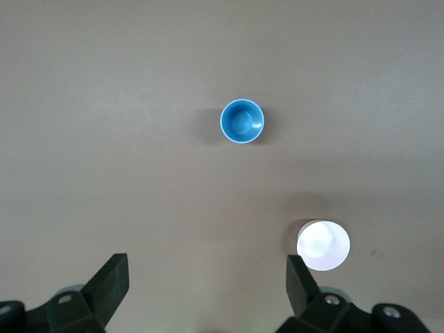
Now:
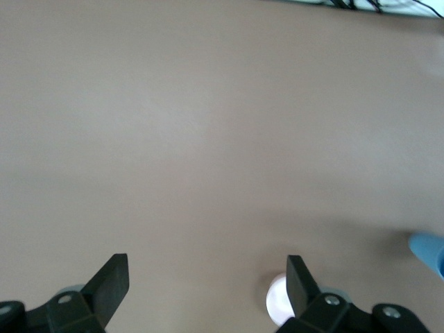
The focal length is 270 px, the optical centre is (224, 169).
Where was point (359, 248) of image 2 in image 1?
[381, 187]
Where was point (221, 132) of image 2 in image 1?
[231, 88]
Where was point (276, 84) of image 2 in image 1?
[281, 31]
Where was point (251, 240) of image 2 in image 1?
[274, 193]
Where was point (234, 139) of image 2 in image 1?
[245, 94]
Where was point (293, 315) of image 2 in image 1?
[323, 259]
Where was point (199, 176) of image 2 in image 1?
[215, 137]
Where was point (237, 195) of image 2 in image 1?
[255, 150]
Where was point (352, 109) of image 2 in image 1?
[361, 47]
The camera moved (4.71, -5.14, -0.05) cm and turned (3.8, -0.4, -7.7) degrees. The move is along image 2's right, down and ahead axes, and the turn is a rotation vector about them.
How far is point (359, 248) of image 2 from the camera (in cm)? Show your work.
In image 1: (381, 187)
Lens distortion: small
With the camera's turn undone = (381, 187) rotated by (-3.8, 0.4, 7.7) degrees = (380, 227)
Parallax in x = 380 - 359 = 21 px
Pixels from centre = 380 - 224 = 156 px
Depth = (focal length · move right - pixels from centre · move ahead) / parallax = (270 · 4.71 - 156 · (-0.05)) / 21 = (1271.7 - (-7.8)) / 21 = 1279.5 / 21 = 60.9 cm
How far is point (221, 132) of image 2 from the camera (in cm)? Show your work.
In image 1: (231, 88)
Lens distortion: small
With the camera's turn undone = (231, 88) rotated by (-3.8, 0.4, 7.7) degrees = (242, 109)
Parallax in y = 109 - 132 = -23 px
Pixels from centre = 109 - 169 = -60 px
Depth = (focal length · move down - pixels from centre · move ahead) / parallax = (270 · (-5.14) - (-60) · (-0.05)) / (-23) = (-1387.8 - 3) / (-23) = -1390.8 / (-23) = 60.5 cm
